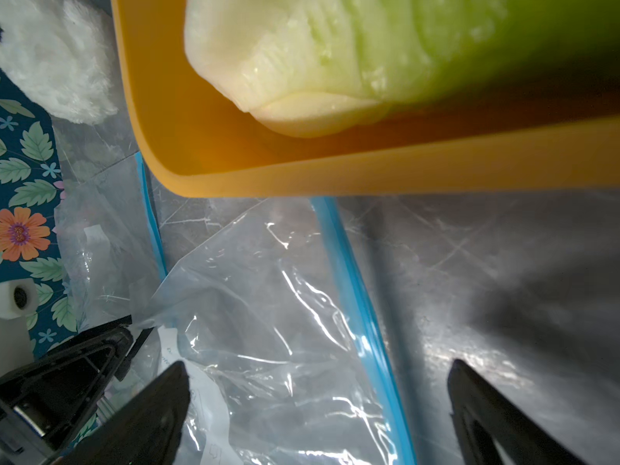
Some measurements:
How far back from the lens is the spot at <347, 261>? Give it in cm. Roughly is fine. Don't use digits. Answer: fifteen centimetres
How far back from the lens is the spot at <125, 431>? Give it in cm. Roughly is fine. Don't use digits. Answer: seven centimetres
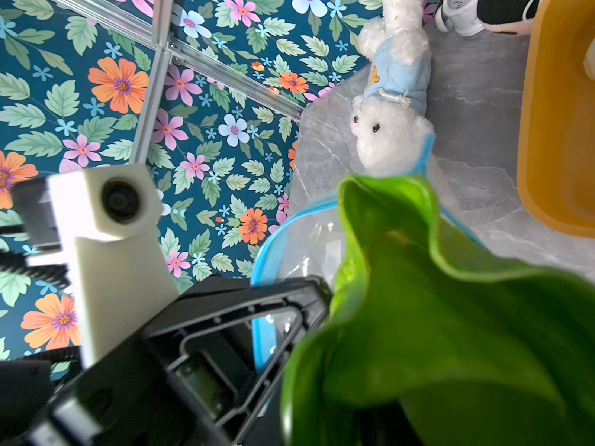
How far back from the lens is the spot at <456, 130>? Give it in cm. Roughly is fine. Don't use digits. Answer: thirty-five centimetres
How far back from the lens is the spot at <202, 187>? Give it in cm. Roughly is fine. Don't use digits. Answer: seventy-four centimetres
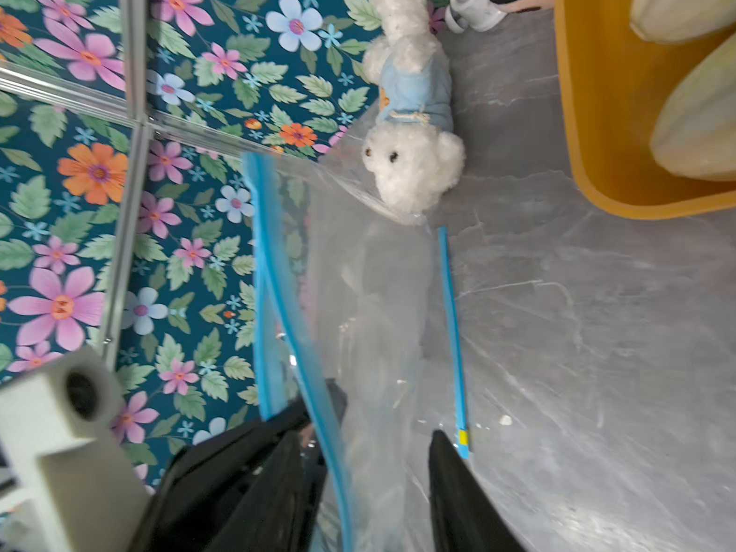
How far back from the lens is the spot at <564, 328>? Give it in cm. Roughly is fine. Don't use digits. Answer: thirty centimetres
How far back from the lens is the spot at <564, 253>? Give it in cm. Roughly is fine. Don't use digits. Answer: thirty-one centimetres
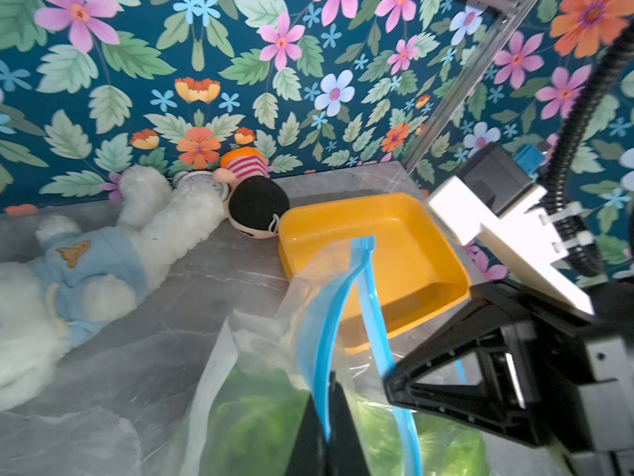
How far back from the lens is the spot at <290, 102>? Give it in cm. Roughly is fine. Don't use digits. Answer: fifty-two centimetres
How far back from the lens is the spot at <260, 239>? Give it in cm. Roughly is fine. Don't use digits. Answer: fifty-three centimetres
